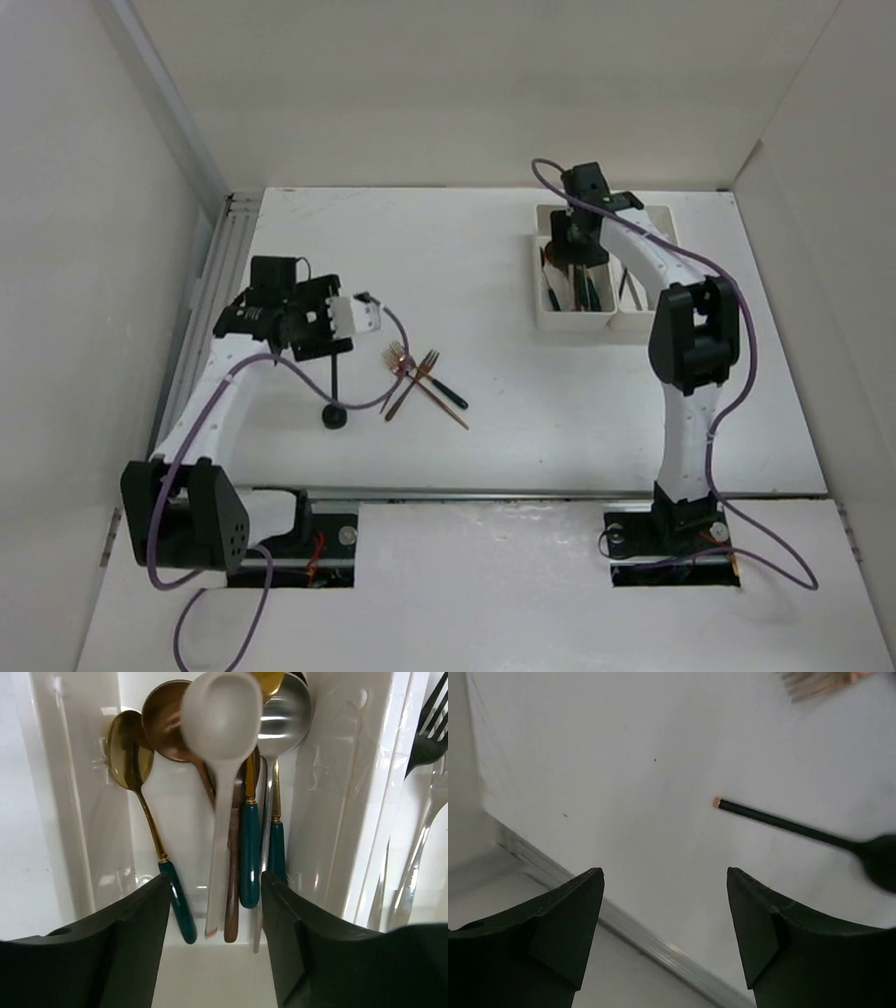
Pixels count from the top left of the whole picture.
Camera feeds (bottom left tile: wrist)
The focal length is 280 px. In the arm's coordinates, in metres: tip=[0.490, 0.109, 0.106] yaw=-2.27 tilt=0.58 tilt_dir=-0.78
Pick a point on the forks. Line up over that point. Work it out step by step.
Forks: at (427, 739)
Spot straight below the gripper: (213, 844)
Gap right in the image ≈ 0.143 m
Gap up in the image ≈ 0.073 m
Image right, in the arm's axes = (cos(yaw), sin(yaw)) = (cos(-2.27), sin(-2.27)) = (-0.644, -0.765)
Image up, in the arm's axes = (-sin(yaw), cos(yaw)) = (0.765, -0.644)
Move = gap right · image right + gap up · image up = 0.143 · (-0.644, -0.765) + 0.073 · (0.765, -0.644) = (-0.036, -0.156) m
Goal = tip + move = (0.490, 0.109) + (-0.036, -0.156) = (0.454, -0.047) m
Length of the move = √((-0.036)² + (-0.156)²) = 0.160 m
Lined up before moving (within 0.02 m)? 0.160 ≥ 0.02, so no
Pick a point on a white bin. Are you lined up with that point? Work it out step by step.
White bin: at (329, 770)
Spot straight below the gripper: (213, 844)
Gap right in the image ≈ 0.064 m
Gap up in the image ≈ 0.055 m
Image right, in the arm's axes = (cos(yaw), sin(yaw)) = (cos(-2.27), sin(-2.27)) = (-0.644, -0.765)
Image up, in the arm's axes = (-sin(yaw), cos(yaw)) = (0.765, -0.644)
Move = gap right · image right + gap up · image up = 0.064 · (-0.644, -0.765) + 0.055 · (0.765, -0.644) = (0.001, -0.084) m
Goal = tip + move = (0.490, 0.109) + (0.001, -0.084) = (0.491, 0.025) m
Length of the move = √(0.001² + (-0.084)²) = 0.084 m
Lined up (within 0.02 m)? 0.084 ≥ 0.02, so no
